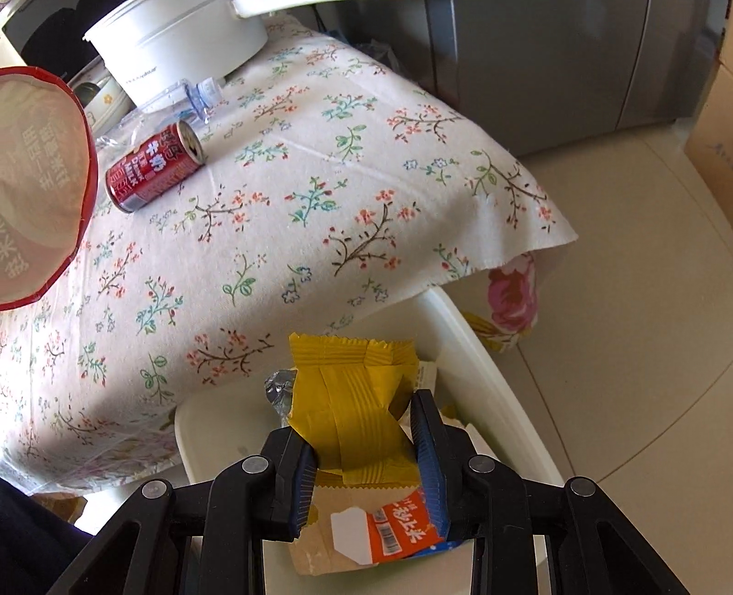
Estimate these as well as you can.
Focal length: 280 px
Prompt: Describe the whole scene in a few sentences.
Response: A black two-fingered gripper holds a yellow packet above a pale open container with discarded packaging inside. Beside it is a cloth-covered table with a red can, a clear plastic bottle and a white pot-like container on it. Light-coloured floor tiles and a dark grey cabinet-like surface are visible beyond.

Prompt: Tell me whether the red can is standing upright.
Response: No, it's on its side

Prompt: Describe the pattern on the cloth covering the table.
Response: Small floral sprigs on white

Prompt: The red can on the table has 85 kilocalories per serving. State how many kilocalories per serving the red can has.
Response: 85 kilocalories

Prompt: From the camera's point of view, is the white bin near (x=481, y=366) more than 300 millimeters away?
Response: no

